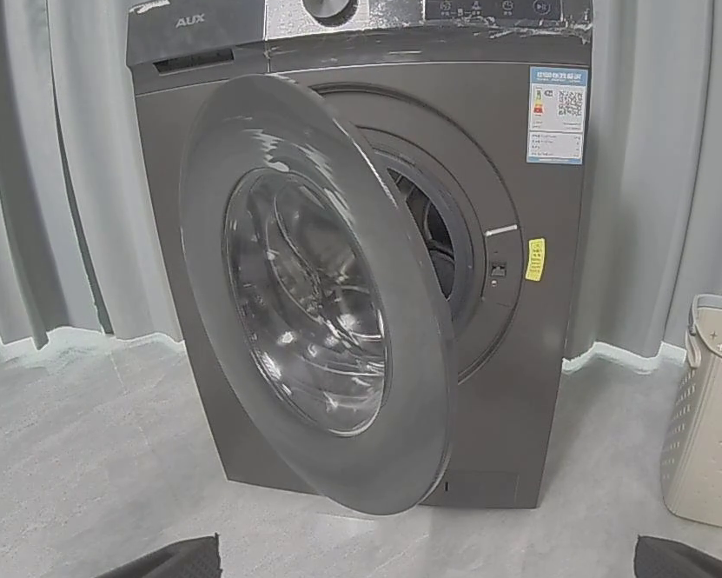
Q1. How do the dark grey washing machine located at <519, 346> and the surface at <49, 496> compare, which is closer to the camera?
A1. the dark grey washing machine located at <519, 346>

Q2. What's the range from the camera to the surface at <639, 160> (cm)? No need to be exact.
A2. 99 cm

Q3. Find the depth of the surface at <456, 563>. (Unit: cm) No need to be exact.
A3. 65 cm

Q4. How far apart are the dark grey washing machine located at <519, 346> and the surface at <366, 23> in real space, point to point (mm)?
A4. 452 mm

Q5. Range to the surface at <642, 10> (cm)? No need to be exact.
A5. 85 cm

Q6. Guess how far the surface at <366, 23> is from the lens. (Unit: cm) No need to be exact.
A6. 47 cm

